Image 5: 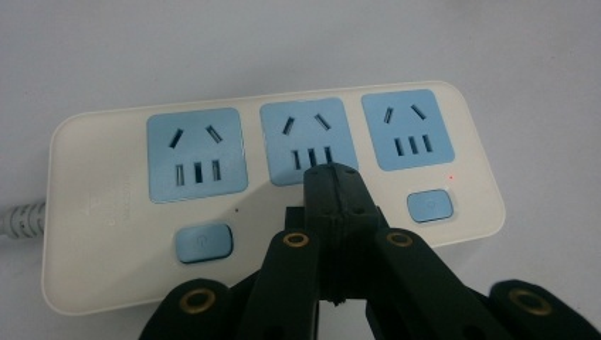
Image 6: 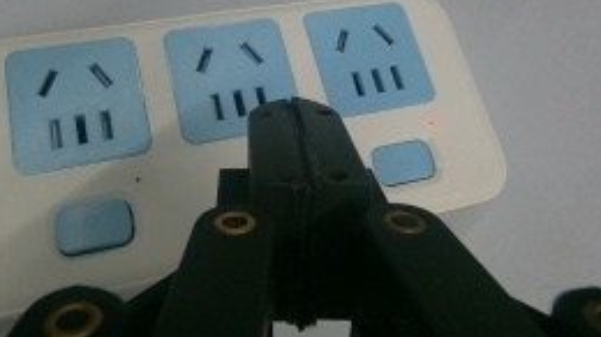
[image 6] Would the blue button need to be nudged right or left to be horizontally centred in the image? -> Right
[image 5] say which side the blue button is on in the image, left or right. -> Right
